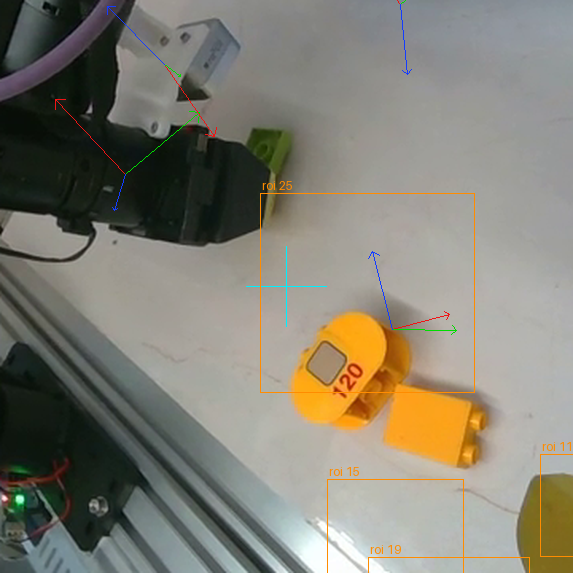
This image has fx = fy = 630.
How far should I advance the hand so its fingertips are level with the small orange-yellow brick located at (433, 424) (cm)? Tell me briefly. Approximately 16.7cm.
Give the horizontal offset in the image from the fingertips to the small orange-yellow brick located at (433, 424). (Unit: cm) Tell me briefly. Roughly 10.7cm to the right.
